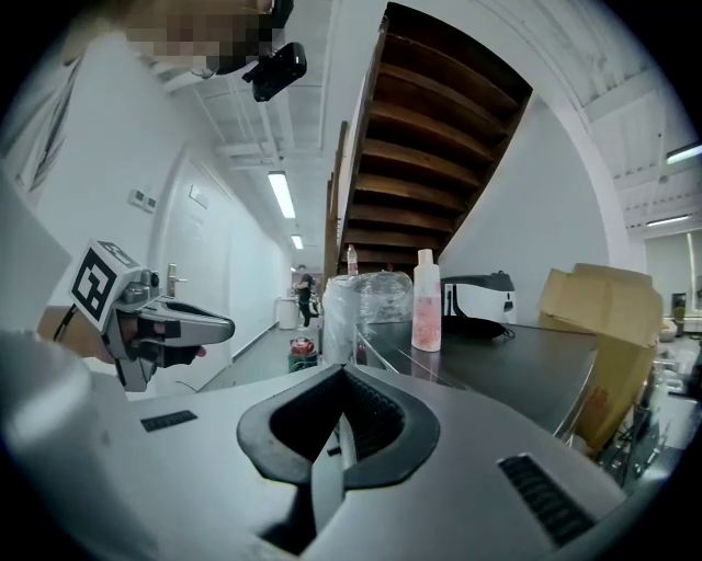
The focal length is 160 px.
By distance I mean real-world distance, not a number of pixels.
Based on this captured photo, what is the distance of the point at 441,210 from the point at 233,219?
2.361 metres

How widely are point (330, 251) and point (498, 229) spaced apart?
166.3 cm

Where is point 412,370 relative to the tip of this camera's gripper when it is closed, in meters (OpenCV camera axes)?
(0.106, 0.087, 0.122)

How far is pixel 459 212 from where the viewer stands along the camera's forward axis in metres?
1.433

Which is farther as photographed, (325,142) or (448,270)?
(448,270)

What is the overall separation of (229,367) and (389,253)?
7.763 ft

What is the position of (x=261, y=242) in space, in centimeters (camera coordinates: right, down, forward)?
(-156.0, -68.1, 271.7)

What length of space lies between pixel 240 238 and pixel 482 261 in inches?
110.87

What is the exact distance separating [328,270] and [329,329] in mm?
846

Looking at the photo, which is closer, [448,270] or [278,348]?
[448,270]

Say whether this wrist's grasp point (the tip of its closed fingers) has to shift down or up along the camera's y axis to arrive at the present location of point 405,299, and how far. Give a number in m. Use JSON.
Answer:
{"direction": "down", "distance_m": 0.060}

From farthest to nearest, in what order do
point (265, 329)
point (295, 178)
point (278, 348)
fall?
point (265, 329)
point (278, 348)
point (295, 178)

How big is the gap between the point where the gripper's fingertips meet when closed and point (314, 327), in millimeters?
4082

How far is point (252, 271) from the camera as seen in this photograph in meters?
2.428

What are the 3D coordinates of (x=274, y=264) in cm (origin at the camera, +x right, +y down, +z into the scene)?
(-167.8, -36.6, 354.7)

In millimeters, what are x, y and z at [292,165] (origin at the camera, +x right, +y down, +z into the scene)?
(-722, -1463, 1800)

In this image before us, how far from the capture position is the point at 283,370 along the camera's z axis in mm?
1727

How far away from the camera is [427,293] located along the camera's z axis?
315 millimetres

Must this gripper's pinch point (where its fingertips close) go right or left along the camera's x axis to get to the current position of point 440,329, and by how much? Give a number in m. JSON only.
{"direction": "right", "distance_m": 0.193}

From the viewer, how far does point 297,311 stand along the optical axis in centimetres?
407.0

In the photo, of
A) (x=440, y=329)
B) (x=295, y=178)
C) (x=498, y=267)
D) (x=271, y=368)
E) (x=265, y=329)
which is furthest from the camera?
(x=265, y=329)

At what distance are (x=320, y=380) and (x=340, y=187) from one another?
1.760 metres

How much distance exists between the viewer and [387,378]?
8.0 cm

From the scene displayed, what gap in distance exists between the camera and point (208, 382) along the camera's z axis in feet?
3.935

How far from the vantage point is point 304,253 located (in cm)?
446.1

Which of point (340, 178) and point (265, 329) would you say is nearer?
point (340, 178)

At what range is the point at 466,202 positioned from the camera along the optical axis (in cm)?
137.4
